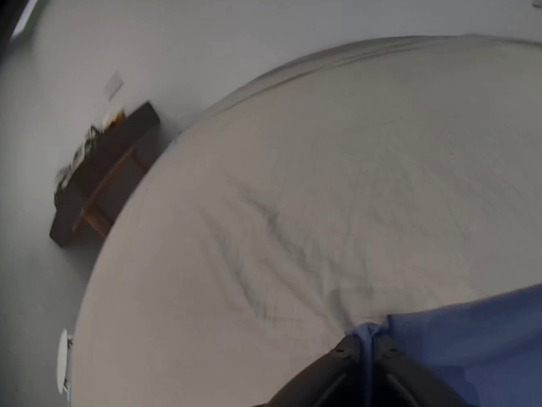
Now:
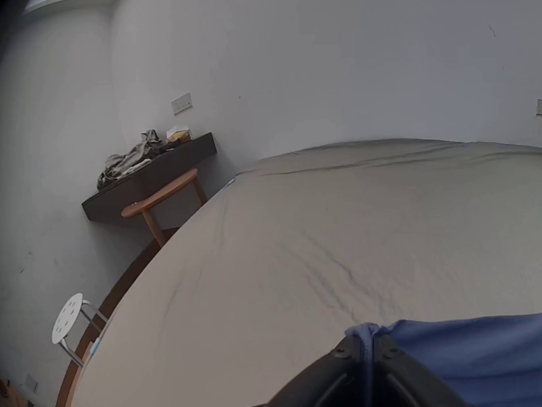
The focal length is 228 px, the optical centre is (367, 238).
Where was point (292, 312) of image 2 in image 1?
[185, 322]
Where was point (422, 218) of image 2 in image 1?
[414, 101]
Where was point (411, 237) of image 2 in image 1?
[398, 127]
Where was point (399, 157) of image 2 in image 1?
[369, 53]
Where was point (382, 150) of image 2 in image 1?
[346, 53]
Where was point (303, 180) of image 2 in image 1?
[244, 108]
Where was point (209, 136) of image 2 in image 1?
[147, 106]
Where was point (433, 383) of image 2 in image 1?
on the gripper
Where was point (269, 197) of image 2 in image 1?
[201, 141]
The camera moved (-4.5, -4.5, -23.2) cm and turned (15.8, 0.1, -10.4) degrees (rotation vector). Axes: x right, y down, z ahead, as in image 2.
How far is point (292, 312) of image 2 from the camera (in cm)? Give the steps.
In image 1: (185, 322)
Lens distortion: too large to triangulate
Depth by eye ≈ 35.6 cm
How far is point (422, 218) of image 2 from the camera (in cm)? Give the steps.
In image 1: (414, 101)
Lens distortion: too large to triangulate
Depth by eye ≈ 54.5 cm
